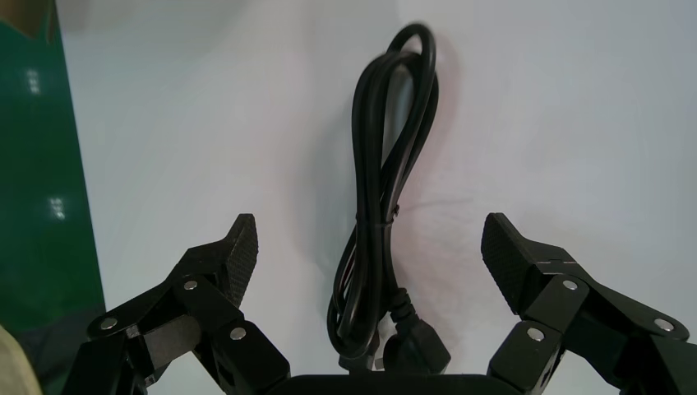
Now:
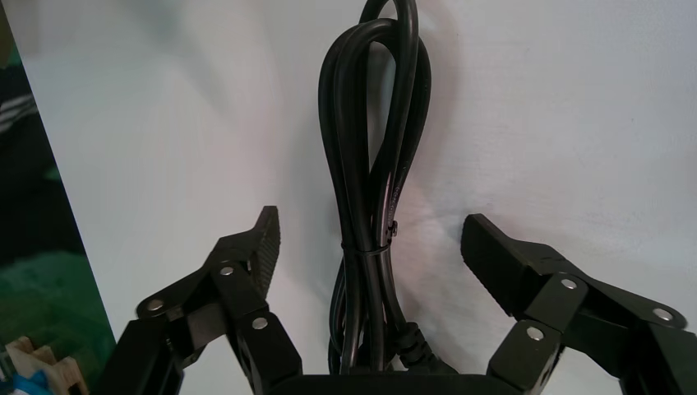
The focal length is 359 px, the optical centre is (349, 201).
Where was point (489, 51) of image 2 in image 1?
[483, 80]
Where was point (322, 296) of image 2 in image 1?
[325, 268]
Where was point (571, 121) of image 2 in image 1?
[534, 136]
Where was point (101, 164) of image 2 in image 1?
[125, 136]
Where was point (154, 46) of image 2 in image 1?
[204, 40]
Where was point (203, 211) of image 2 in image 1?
[222, 186]
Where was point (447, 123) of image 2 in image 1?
[447, 129]
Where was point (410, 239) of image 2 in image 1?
[407, 218]
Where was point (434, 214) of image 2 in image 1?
[428, 199]
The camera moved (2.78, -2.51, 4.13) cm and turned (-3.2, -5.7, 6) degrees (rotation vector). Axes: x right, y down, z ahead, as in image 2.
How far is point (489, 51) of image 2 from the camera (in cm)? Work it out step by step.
In image 1: (483, 80)
Lens distortion: small
Without the rotation = (483, 80) rotated by (3.2, 5.7, -6) degrees = (513, 35)
Disparity in x = 513 - 489 = 24 px
Pixels from centre = 513 - 349 = 164 px
Depth = (focal length * move right - pixels from centre * move ahead) / disparity = (359 * 2.78 - 164 * 4.13) / 24 = (998.02 - 677.32) / 24 = 320.7 / 24 = 13.4 cm
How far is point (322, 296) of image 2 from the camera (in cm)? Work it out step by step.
In image 1: (325, 268)
Lens distortion: small
Without the rotation = (325, 268) rotated by (3.2, 5.7, -6) degrees = (367, 248)
Disparity in y = 248 - 296 = -48 px
Pixels from centre = 248 - 201 = 47 px
Depth = (focal length * move down - pixels from centre * move ahead) / disparity = (359 * (-2.51) - 47 * 4.13) / (-48) = (-901.09 - 194.11) / (-48) = -1095.2 / (-48) = 22.8 cm
